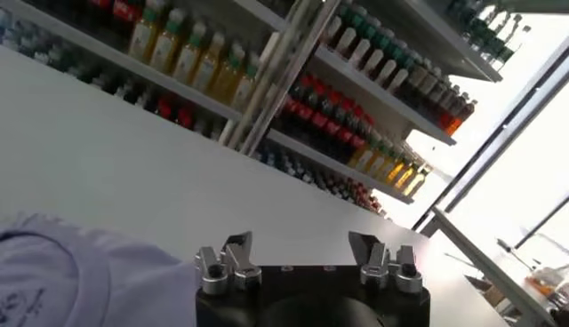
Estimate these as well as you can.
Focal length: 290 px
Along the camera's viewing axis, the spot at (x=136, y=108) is 0.50 m out.
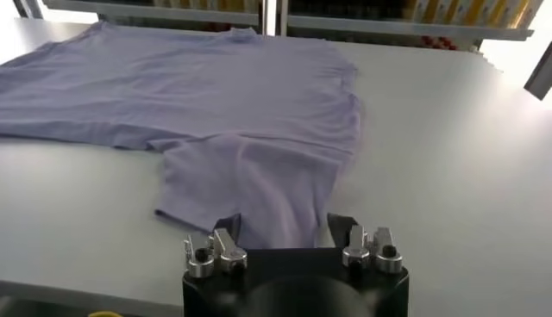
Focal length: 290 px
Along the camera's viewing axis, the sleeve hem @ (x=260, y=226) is 0.24 m out.
